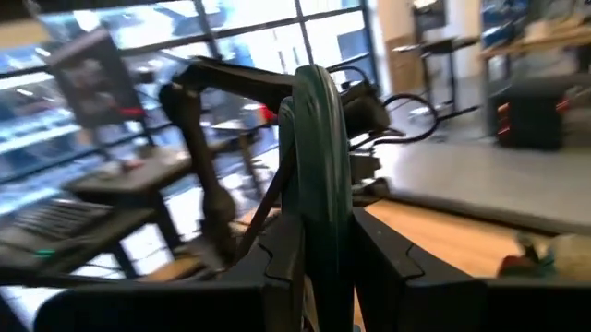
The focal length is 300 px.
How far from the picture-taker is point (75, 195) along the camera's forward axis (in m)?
1.19

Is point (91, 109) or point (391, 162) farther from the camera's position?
point (391, 162)

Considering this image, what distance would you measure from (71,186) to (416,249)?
147.9 centimetres

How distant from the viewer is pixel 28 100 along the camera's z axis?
261.6 centimetres

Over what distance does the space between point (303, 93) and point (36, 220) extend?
1362mm

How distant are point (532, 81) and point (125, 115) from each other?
297.3 centimetres

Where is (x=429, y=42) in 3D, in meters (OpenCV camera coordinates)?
(1.395, -1.339, 3.238)

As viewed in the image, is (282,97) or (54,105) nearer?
(282,97)

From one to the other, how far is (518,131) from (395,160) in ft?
3.46

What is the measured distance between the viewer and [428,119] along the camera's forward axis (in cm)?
371.6

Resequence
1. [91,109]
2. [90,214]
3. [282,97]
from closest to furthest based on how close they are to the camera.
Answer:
[282,97]
[90,214]
[91,109]

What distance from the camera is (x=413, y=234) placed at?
63.5 cm

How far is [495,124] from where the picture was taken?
268.2 centimetres

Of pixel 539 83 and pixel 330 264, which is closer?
pixel 330 264

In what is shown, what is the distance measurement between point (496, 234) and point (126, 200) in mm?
1056

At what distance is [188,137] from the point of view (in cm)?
58.3

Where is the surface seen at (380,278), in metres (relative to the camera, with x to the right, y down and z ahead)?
(0.019, 0.027, 0.071)

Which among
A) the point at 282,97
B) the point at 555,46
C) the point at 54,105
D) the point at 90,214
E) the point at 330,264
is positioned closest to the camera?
the point at 330,264

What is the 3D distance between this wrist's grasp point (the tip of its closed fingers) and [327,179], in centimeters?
2.5

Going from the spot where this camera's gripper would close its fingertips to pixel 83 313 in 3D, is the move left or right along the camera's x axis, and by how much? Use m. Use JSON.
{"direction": "left", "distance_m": 0.037}

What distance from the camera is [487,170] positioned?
7.924 ft

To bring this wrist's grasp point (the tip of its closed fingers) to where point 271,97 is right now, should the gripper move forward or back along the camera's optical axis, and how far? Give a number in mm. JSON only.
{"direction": "forward", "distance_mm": 343}

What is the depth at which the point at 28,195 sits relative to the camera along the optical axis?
2670 millimetres

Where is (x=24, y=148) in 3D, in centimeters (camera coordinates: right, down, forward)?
(-245.4, -15.3, 263.4)

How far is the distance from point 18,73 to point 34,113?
34.9 centimetres

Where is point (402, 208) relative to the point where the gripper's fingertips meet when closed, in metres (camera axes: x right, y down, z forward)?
(0.236, 0.086, 0.624)

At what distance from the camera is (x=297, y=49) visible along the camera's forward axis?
14.071ft
